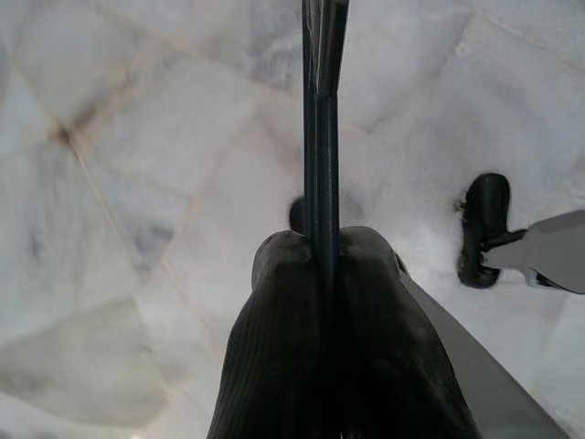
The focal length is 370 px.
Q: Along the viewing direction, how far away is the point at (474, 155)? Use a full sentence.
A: The camera is separated from the point at (474, 155) by 612 millimeters.
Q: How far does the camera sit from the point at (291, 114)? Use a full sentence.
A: The range from the camera to the point at (291, 114) is 620 millimeters.
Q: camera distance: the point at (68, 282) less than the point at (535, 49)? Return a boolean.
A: false
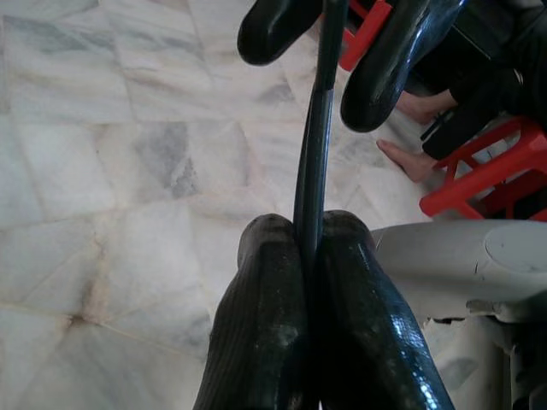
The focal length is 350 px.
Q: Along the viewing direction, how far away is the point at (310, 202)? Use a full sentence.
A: The camera is separated from the point at (310, 202) by 78 millimeters.
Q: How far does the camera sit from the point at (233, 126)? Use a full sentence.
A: The range from the camera to the point at (233, 126) is 1097 millimeters.
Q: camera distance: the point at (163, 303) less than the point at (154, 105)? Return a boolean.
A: true
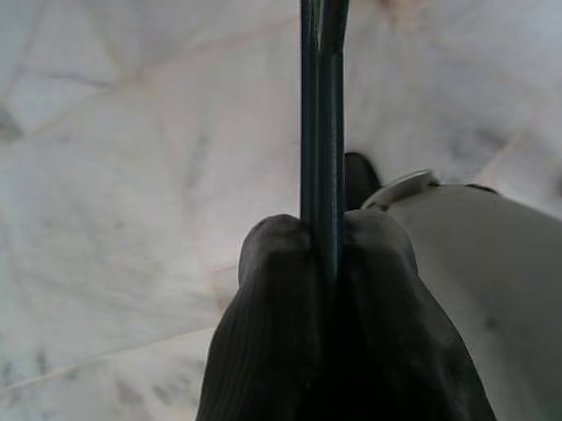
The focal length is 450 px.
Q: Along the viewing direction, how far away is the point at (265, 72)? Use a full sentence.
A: The camera is separated from the point at (265, 72) by 620 millimeters.
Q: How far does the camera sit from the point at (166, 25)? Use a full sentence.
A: The range from the camera to the point at (166, 25) is 634 millimeters.
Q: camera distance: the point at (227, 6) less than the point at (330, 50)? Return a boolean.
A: false
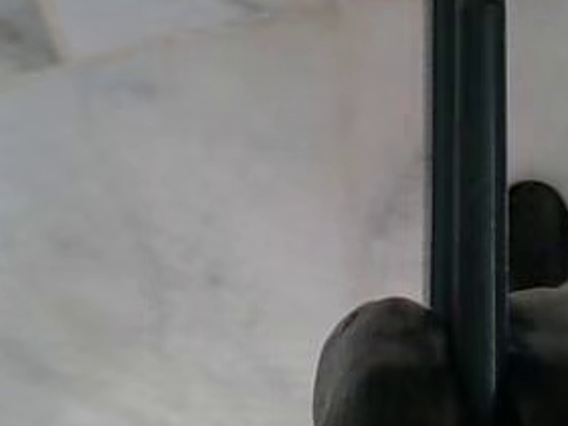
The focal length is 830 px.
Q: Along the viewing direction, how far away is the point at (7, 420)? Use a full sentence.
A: The camera is separated from the point at (7, 420) by 705 millimeters.
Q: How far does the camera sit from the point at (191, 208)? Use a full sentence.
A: The range from the camera to the point at (191, 208) is 664 millimeters.
